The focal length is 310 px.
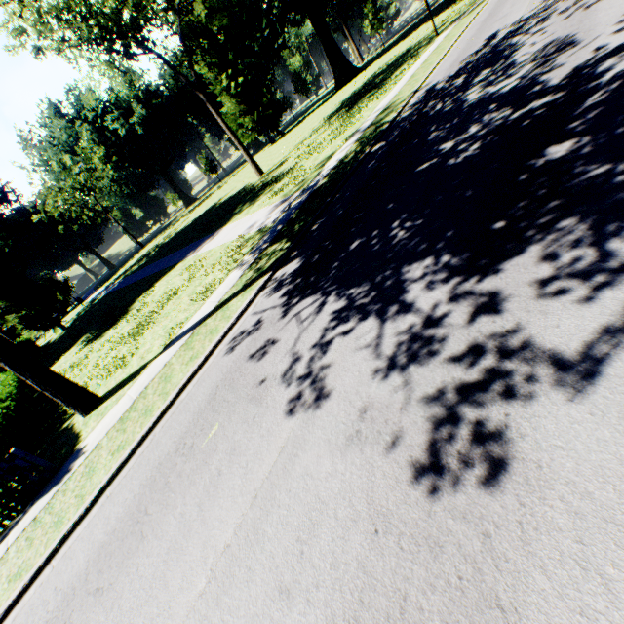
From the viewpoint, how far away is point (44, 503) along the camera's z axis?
788 centimetres

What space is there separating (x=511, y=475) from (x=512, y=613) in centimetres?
99

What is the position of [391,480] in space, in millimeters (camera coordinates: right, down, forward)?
(879, 1860, 3451)

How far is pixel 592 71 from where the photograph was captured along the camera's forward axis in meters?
7.25

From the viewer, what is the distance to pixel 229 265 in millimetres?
14016

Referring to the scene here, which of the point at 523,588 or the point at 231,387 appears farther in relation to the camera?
the point at 231,387

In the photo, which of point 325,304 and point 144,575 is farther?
point 325,304

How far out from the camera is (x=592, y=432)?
2.76 meters

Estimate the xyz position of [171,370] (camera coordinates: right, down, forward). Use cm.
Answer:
(-414, 171, 917)

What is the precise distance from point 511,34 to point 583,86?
33.1 feet

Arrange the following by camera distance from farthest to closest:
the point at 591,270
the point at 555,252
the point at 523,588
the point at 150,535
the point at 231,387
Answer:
the point at 231,387
the point at 150,535
the point at 555,252
the point at 591,270
the point at 523,588

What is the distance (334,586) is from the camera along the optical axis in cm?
305

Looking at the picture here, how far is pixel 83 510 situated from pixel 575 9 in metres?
21.0

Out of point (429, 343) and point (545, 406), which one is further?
point (429, 343)

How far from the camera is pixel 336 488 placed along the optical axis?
3.74 metres

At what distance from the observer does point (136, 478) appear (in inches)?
254

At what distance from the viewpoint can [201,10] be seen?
23.0 meters

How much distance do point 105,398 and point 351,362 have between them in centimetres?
1032

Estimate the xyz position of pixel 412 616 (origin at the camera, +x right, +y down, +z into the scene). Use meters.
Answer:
(0.83, 2.52, 2.58)

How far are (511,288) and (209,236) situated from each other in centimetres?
2282

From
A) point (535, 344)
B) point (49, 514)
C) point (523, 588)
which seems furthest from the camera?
point (49, 514)

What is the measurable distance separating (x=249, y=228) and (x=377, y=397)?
14.8 metres

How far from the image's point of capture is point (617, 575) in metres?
2.14
